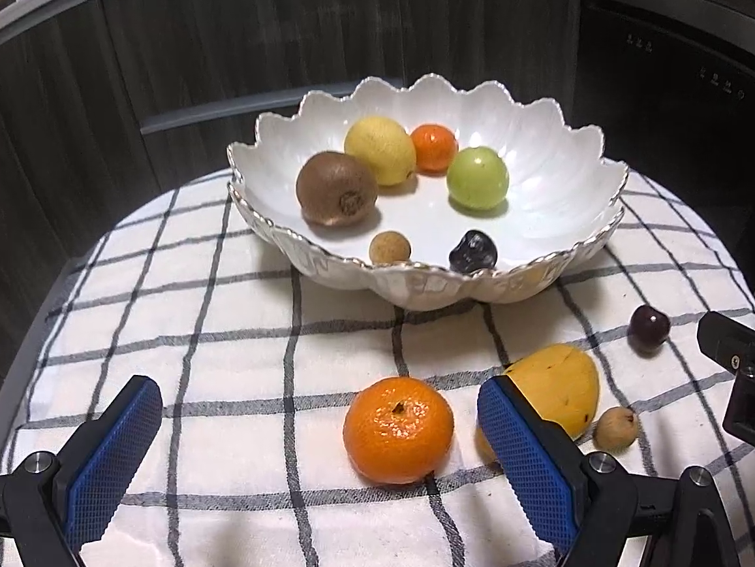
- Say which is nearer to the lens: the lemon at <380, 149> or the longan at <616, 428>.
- the longan
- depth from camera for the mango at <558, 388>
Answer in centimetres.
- approx. 14.8 centimetres
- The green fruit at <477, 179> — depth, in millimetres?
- approx. 269 millimetres
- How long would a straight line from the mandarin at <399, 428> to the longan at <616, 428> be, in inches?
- approx. 4.3 inches
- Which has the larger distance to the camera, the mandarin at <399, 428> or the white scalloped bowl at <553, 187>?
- the white scalloped bowl
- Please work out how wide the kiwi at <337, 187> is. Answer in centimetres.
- approx. 5.7 centimetres
